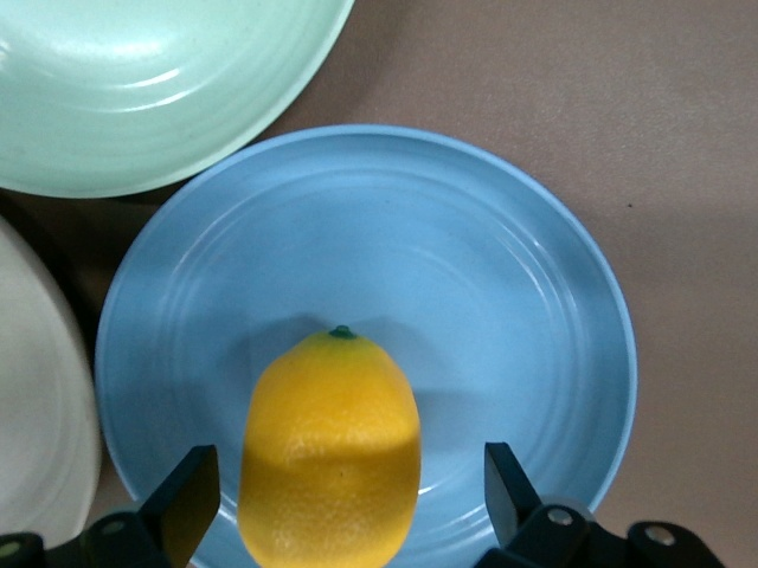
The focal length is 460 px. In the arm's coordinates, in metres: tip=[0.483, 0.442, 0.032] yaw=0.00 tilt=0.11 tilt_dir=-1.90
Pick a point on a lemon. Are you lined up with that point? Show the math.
Lemon: pixel (329, 476)
Spot straight below the gripper: (351, 452)
Error right in the image: about -0.003 m
Error up in the image: about 0.015 m (as if seen from straight overhead; perspective puts the point's pixel below the landing spot)
Image right, in the arm's axes = (cos(yaw), sin(yaw)) = (cos(0.00), sin(0.00)) = (1.000, 0.000)
Image up, in the arm's axes = (-sin(yaw), cos(yaw)) = (0.000, 1.000)
Move = error right * image right + error up * image up = -0.003 * (1.000, 0.000) + 0.015 * (0.000, 1.000) = (-0.003, 0.015) m
Goal = tip + move = (0.483, 0.442) + (-0.003, 0.015) = (0.480, 0.457) m
Length of the move = sqrt((-0.003)^2 + 0.015^2) = 0.015 m
Lined up (within 0.02 m)? 0.015 < 0.02, so yes
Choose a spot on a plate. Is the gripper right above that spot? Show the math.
Plate: pixel (404, 236)
Spot straight below the gripper: (351, 452)
Error right in the image: about 0.019 m
Error up in the image: about 0.075 m
Image right, in the arm's axes = (cos(yaw), sin(yaw)) = (cos(0.00), sin(0.00)) = (1.000, 0.000)
Image up, in the arm's axes = (-sin(yaw), cos(yaw)) = (0.000, 1.000)
Move = error right * image right + error up * image up = 0.019 * (1.000, 0.000) + 0.075 * (0.000, 1.000) = (0.019, 0.075) m
Goal = tip + move = (0.483, 0.442) + (0.019, 0.075) = (0.502, 0.517) m
Length of the move = sqrt(0.019^2 + 0.075^2) = 0.077 m
Lined up (within 0.02 m)? 0.077 >= 0.02, so no
